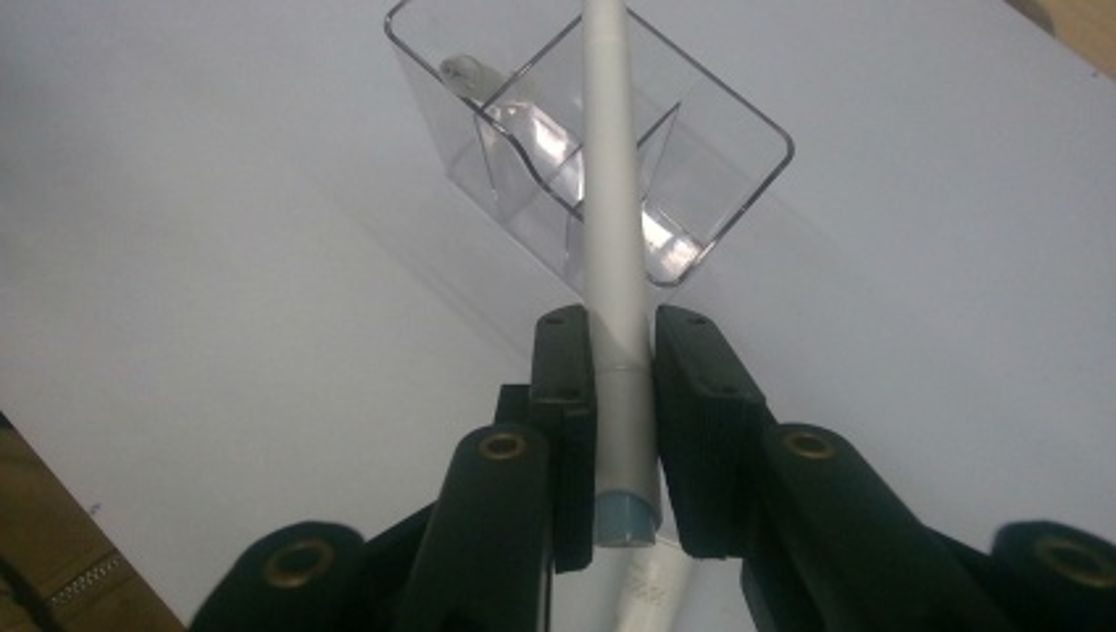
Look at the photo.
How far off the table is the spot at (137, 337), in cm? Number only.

0.0

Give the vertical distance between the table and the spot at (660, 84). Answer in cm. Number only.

8.5

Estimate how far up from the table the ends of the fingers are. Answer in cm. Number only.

15.2

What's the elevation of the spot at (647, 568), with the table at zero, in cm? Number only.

2.3

